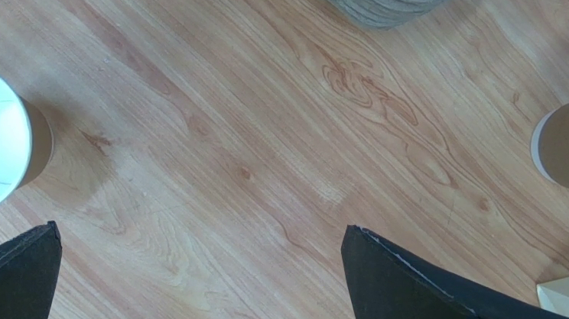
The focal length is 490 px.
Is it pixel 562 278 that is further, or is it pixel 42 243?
pixel 562 278

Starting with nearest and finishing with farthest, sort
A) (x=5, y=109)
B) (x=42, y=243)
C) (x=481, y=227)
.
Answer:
1. (x=42, y=243)
2. (x=5, y=109)
3. (x=481, y=227)

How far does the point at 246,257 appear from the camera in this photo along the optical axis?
371 millimetres

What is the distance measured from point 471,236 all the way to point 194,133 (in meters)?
0.23

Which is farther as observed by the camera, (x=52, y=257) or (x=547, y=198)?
(x=547, y=198)

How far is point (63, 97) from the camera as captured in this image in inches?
13.65

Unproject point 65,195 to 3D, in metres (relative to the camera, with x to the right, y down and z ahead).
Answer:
(-0.163, 0.027, 0.347)

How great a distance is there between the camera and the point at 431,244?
396 millimetres

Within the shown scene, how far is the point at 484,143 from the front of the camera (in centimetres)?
40.2

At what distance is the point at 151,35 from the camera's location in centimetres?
35.8

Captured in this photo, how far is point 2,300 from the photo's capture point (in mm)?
98

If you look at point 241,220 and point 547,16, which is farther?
point 547,16

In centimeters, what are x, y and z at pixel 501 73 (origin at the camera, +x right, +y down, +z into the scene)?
(16.0, -6.4, 40.3)

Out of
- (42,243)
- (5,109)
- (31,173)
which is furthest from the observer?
(5,109)

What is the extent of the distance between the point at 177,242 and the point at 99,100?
12.1 centimetres

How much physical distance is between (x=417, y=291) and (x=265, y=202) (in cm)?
27.4

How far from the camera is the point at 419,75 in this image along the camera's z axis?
393mm

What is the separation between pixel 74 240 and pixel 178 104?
5.07 inches

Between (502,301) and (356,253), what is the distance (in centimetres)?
5.1

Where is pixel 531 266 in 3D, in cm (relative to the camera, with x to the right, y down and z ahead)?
(18.6, 8.3, 40.9)

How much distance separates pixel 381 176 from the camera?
388mm

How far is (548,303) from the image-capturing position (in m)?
0.40

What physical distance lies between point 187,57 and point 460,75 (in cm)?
20.5
